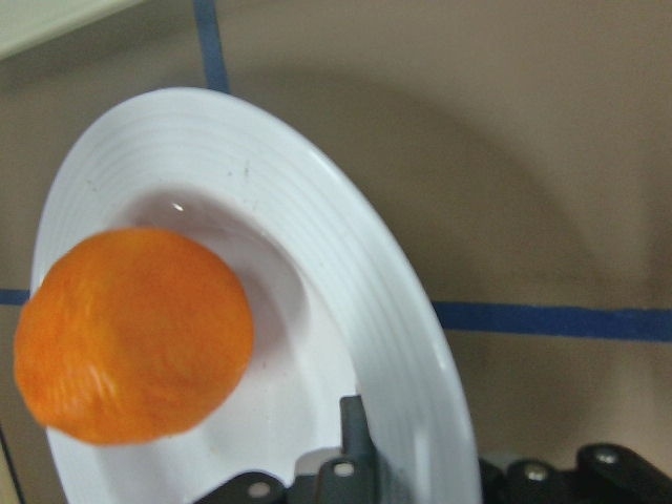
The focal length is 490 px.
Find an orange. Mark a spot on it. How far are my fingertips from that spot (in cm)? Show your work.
Where the fingertips would meet: pixel (375, 431), depth ≈ 16.0 cm
Orange: pixel (137, 333), depth ≈ 14.1 cm
Ahead = object depth - fingertip depth = 14.1 - 16.0 = -1.9 cm
Right of the fingertips ≈ -7.0 cm
Down from the fingertips ≈ -3.5 cm
Straight-line distance = √(ahead² + right² + down²) = √((-1.9)² + (-7.0)² + (-3.5)²) = 8.1 cm
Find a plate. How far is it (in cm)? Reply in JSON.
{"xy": [196, 163], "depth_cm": 14.6}
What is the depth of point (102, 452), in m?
0.211
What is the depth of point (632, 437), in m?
0.148
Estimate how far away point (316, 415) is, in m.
0.175
